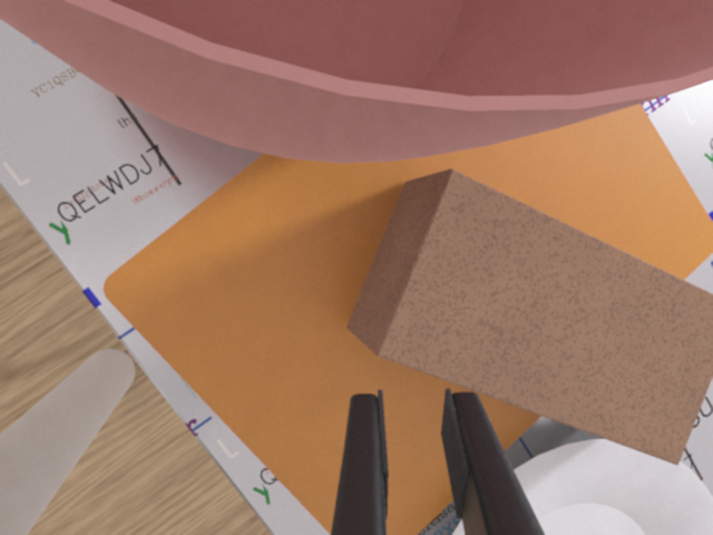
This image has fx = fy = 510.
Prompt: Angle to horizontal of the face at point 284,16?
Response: ~0°

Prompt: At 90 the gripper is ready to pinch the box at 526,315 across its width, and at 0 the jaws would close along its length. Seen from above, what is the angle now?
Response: ~23°

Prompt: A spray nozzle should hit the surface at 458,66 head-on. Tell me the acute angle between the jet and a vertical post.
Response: ~69°

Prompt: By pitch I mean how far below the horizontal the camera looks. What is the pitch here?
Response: ~76°

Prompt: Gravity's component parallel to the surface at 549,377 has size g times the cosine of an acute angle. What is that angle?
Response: ~90°

